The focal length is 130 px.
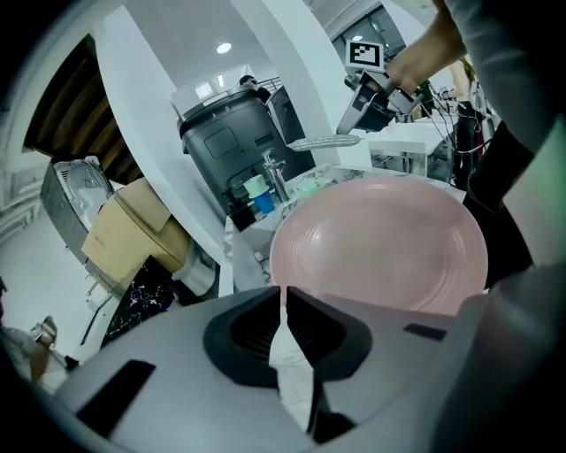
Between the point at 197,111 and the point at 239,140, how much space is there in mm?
265

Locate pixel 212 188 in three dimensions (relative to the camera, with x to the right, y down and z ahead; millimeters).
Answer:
(-434, -225, 756)

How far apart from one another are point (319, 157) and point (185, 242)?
0.907m

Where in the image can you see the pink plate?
[380,243]

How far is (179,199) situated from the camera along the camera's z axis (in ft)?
1.968

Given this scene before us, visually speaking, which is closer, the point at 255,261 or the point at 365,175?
the point at 365,175

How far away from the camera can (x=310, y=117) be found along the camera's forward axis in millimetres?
518

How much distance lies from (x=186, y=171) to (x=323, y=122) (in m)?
0.954

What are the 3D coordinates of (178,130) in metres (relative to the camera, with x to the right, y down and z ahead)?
(-0.561, -0.509, 0.514)

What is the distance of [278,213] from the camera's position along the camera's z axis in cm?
44.2

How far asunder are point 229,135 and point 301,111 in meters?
0.397

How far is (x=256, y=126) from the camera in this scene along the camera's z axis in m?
0.649

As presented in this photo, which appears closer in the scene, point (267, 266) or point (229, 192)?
point (229, 192)

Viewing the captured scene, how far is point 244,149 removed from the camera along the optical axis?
26.54 inches

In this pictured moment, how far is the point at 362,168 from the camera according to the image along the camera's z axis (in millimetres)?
333

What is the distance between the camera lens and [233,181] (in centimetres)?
72.7

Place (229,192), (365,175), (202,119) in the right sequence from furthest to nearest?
(202,119) > (229,192) > (365,175)

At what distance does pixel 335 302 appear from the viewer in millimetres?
71
